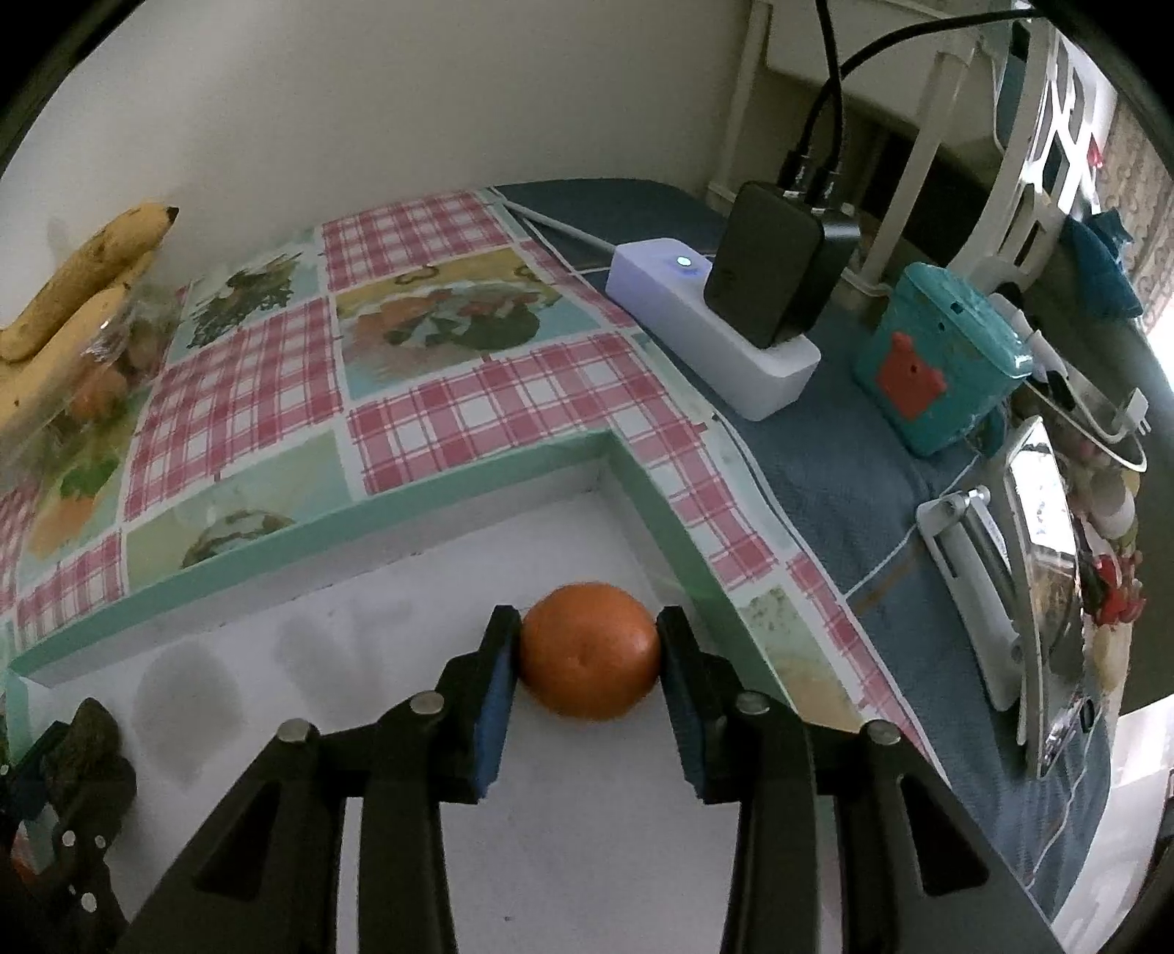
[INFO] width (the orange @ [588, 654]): 3.4cm
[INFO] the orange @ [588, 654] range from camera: 9.9cm
